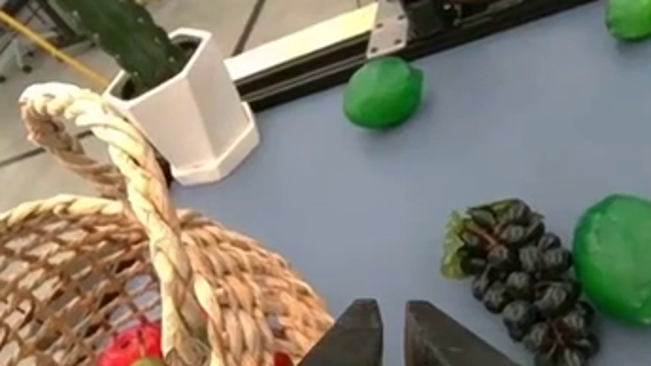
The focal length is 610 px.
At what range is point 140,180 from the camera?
17.2 centimetres

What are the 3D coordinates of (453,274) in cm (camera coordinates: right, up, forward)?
(9.5, -6.8, 44.9)

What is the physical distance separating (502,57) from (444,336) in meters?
0.599

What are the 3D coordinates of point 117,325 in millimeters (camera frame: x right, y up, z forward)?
(-165, -114, 484)

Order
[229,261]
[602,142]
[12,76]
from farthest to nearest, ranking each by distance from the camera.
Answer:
[12,76], [602,142], [229,261]

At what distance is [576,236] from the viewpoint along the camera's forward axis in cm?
39.1

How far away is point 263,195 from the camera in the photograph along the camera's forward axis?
2.204 ft

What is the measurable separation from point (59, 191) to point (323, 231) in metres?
2.834

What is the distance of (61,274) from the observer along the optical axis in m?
0.417

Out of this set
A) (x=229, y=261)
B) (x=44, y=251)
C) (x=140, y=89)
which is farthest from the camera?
(x=140, y=89)

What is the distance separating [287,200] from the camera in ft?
2.114

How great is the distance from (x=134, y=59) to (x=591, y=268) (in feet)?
1.696

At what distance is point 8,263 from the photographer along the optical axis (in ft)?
1.255

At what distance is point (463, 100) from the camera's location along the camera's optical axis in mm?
619

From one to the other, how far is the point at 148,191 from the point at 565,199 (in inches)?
15.03

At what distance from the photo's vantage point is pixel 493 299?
40.1cm

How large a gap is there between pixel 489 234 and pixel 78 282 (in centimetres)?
29.7

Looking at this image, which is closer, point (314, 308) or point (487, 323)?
point (314, 308)

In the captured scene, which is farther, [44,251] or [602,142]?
[602,142]

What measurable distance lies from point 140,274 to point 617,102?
0.415 metres

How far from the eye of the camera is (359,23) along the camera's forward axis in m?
0.854

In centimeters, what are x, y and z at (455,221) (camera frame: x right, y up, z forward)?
(9.8, -3.0, 45.8)

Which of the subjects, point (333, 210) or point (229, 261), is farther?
point (333, 210)
